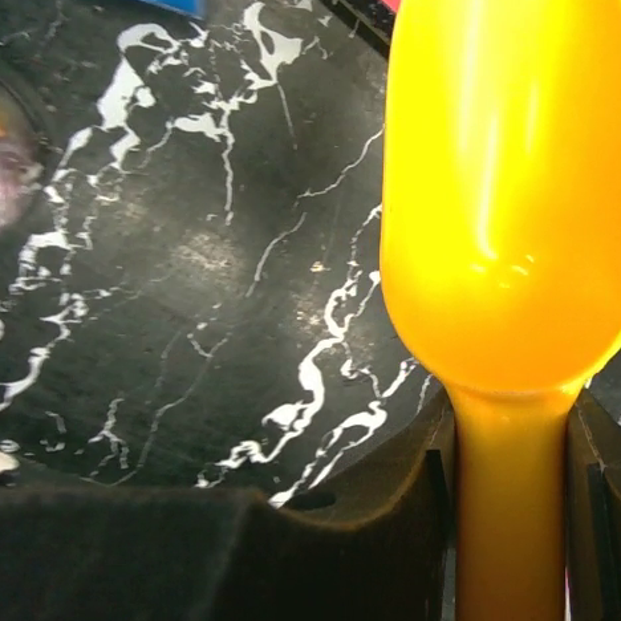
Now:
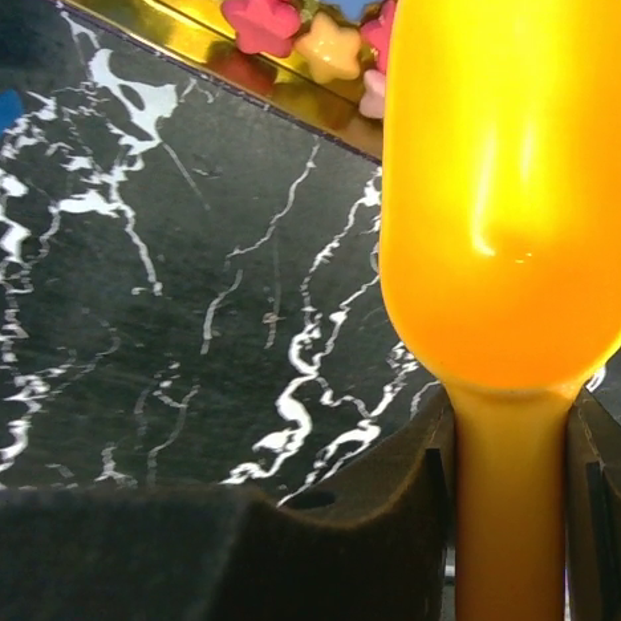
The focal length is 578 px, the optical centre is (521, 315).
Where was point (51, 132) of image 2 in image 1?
[194, 57]
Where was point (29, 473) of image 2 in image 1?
[26, 419]
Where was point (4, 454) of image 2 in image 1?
[8, 390]
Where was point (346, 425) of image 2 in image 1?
[357, 404]
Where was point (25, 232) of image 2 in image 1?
[136, 141]
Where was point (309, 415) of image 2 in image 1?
[325, 387]
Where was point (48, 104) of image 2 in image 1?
[201, 34]
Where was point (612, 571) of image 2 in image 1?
on the gripper
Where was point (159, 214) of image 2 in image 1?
[254, 145]
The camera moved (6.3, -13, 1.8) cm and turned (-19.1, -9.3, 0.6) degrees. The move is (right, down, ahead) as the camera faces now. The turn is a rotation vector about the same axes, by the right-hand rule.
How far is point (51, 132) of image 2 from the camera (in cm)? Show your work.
In image 1: (194, 57)
Lens distortion: too large to triangulate
Depth by eye ~ 20.8 cm
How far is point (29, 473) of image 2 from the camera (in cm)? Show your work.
In image 1: (26, 419)
Lens distortion: too large to triangulate
Depth by eye ~ 30.0 cm
